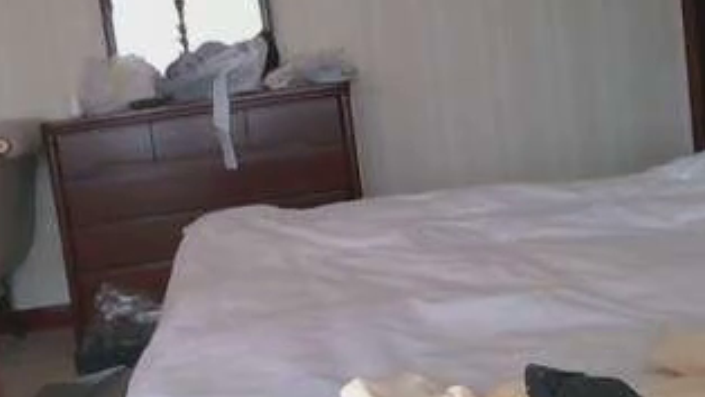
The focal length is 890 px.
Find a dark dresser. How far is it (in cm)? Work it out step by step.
Location: (135, 176)
Opposite edges: (59, 226), (359, 182)
Size in pixels = √((359 - 59)² + (226 - 182)²) = 303 px
Actual size ≈ 115.3 cm
Depth = focal length × actual size / size in pixels = 890 × 115.3 / 303 = 338.7 cm
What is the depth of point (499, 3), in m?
3.863
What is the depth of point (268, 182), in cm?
338.1
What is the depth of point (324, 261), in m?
1.340
